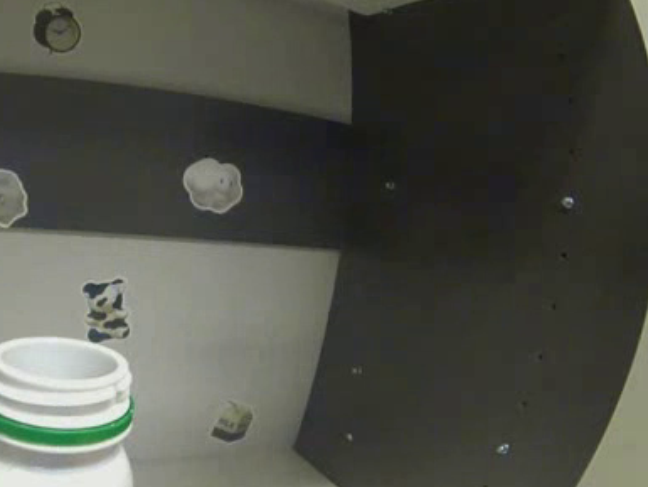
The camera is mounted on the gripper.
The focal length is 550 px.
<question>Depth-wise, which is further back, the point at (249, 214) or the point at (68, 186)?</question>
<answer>The point at (249, 214).</answer>
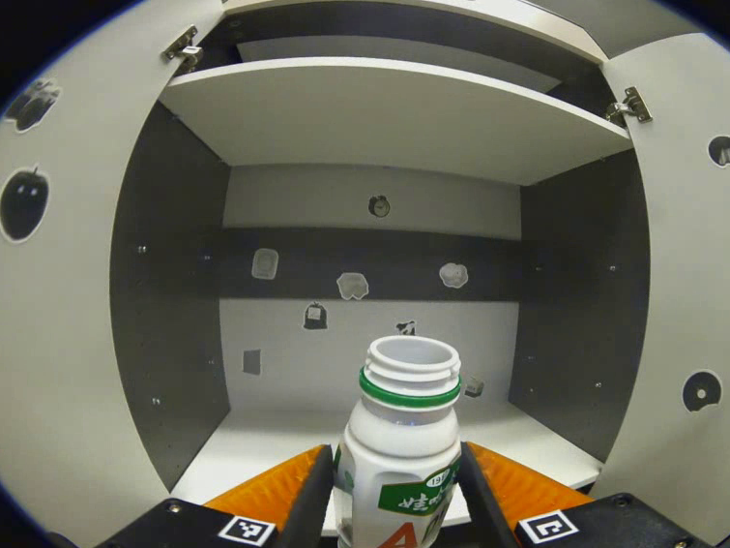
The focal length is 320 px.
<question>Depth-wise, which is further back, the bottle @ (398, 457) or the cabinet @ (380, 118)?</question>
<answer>The cabinet.</answer>
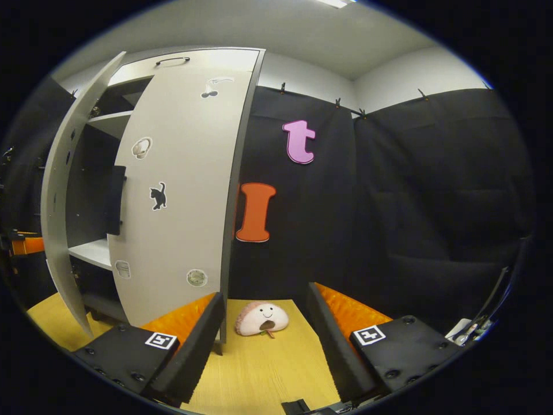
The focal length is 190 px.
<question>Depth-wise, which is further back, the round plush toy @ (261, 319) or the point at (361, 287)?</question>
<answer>The point at (361, 287).</answer>
